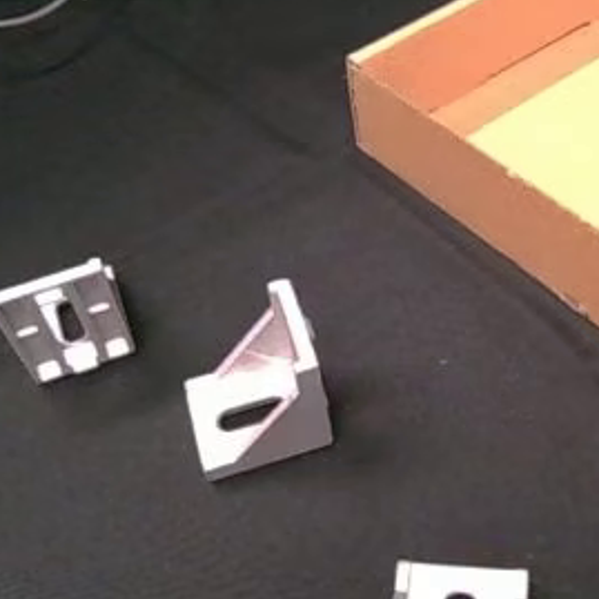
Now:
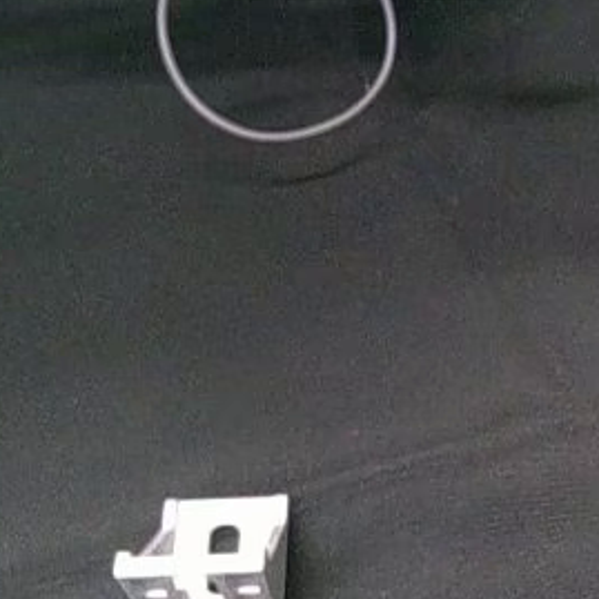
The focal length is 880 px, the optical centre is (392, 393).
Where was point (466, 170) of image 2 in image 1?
[184, 30]
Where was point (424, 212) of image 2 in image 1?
[159, 66]
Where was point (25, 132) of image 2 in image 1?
out of view
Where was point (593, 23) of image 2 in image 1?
out of view
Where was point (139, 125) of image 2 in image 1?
out of view
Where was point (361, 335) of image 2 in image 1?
[135, 158]
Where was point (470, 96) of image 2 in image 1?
out of view
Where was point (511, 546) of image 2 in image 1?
[297, 254]
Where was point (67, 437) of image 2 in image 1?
out of view
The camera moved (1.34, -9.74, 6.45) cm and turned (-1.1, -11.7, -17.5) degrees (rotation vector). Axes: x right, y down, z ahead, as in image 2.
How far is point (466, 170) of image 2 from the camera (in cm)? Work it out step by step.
Same point in image 1: (184, 30)
Lens distortion: small
Corrected for the turn = (184, 30) rotated by (1.1, 11.7, 17.5) degrees = (483, -3)
Shift in y = -3 - 170 = -173 px
Pixels from centre = -3 - 393 = -396 px
Depth = (focal length * move down - pixels from centre * move ahead) / shift = (880 * (-9.74) - (-396) * 6.45) / (-173) = (-8571.2 - (-2554.2)) / (-173) = -6017 / (-173) = 34.8 cm
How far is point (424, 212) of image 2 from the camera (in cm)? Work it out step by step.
Same point in image 1: (159, 66)
Lens distortion: small
Corrected for the turn = (159, 66) rotated by (1.1, 11.7, 17.5) degrees = (449, 26)
Shift in y = 26 - 212 = -186 px
Pixels from centre = 26 - 393 = -367 px
Depth = (focal length * move down - pixels from centre * move ahead) / shift = (880 * (-9.74) - (-367) * 6.45) / (-186) = (-8571.2 - (-2367.15)) / (-186) = -6204.05 / (-186) = 33.4 cm
